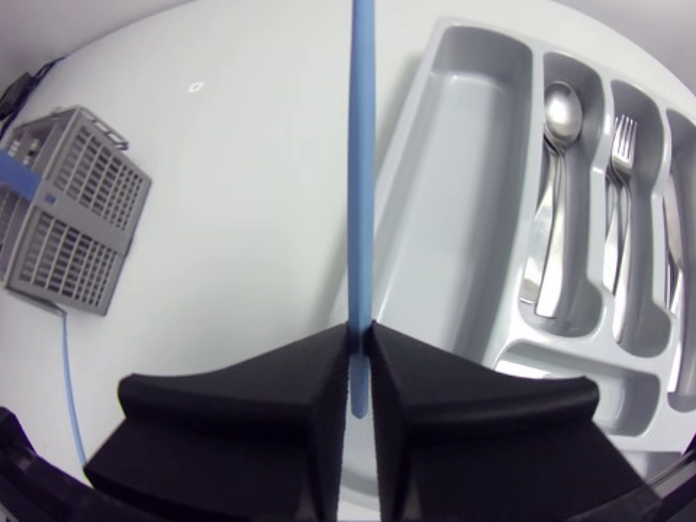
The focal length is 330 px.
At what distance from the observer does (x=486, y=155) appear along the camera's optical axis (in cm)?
23.3

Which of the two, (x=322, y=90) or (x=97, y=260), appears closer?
(x=97, y=260)

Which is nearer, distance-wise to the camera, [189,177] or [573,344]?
[573,344]

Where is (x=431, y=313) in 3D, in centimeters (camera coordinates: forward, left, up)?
(20.6, -5.3, -3.4)

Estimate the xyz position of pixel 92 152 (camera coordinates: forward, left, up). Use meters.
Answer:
(0.193, 0.205, 0.082)

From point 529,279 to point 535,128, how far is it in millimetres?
101

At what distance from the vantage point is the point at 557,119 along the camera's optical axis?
0.21 meters

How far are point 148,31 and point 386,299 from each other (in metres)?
0.62

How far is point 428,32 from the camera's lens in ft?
0.95

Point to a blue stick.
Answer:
(358, 173)

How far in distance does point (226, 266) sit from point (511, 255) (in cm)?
19.5

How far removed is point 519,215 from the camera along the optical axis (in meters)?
0.17

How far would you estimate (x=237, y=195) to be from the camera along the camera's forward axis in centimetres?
25.7

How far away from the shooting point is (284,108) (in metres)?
0.28

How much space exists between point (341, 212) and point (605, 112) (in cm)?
22.4

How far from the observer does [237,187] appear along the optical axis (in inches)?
10.18

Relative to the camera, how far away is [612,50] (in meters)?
0.26

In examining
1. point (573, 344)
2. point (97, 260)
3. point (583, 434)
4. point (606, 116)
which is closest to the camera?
point (583, 434)
